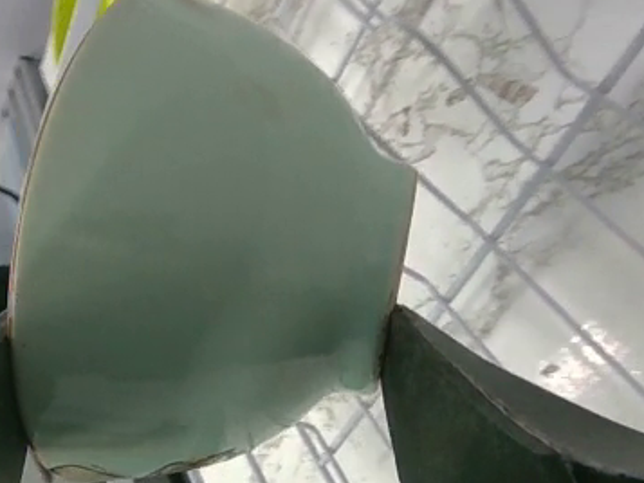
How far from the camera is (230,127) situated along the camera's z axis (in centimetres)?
12.9

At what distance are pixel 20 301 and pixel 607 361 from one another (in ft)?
0.66

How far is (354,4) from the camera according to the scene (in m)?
0.34

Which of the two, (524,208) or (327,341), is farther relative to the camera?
(524,208)

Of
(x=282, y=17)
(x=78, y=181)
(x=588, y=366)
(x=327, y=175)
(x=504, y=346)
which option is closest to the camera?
(x=78, y=181)

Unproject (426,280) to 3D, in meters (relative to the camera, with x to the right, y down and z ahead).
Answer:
(0.043, 0.016, 0.306)

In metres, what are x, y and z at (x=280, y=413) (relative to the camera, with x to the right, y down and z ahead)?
(-0.009, 0.035, 0.143)

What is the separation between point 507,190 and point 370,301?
5.97 inches

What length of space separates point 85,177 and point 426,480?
76 mm

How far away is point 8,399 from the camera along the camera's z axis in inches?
4.56

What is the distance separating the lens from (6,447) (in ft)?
0.38

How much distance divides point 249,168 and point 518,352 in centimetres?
17.6

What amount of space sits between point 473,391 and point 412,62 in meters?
0.24

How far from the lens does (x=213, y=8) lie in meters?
0.15

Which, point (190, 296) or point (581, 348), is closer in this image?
point (190, 296)

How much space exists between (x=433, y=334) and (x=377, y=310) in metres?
0.02

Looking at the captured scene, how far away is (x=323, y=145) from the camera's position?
0.14m

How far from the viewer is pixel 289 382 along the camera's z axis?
0.14 meters

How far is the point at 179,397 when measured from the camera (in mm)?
130

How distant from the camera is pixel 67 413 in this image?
0.12 m

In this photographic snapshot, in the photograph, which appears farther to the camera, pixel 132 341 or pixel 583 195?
pixel 583 195

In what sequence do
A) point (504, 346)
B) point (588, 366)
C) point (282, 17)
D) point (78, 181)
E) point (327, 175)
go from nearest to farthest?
point (78, 181) → point (327, 175) → point (588, 366) → point (504, 346) → point (282, 17)

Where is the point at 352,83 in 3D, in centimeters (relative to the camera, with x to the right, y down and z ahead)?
(1.4, -7.6, 34.4)
